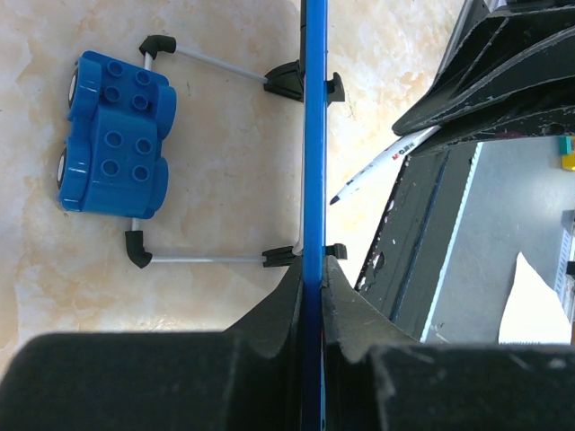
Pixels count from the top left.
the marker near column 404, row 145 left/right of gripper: right
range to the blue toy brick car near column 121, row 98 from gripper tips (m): 0.166
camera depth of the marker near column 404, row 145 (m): 0.223
